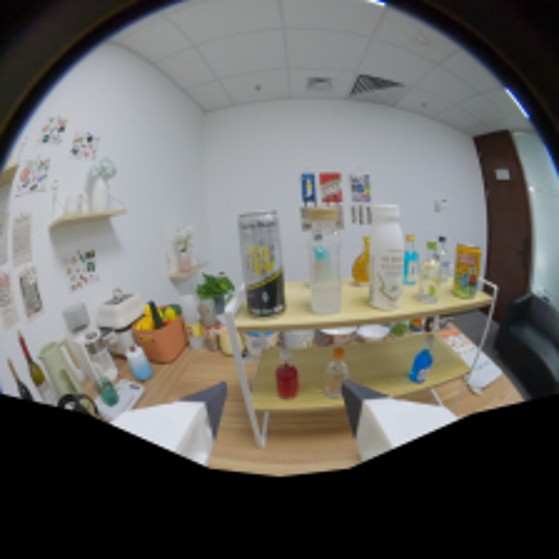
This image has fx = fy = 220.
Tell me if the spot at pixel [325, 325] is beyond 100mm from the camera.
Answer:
Yes.
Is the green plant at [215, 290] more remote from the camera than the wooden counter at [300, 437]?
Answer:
Yes.
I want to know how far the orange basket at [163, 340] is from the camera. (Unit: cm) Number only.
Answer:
66.9
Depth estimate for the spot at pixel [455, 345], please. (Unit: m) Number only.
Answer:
0.609
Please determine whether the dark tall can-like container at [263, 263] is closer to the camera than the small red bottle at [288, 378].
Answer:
Yes.
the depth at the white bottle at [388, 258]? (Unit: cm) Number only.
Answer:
26.7
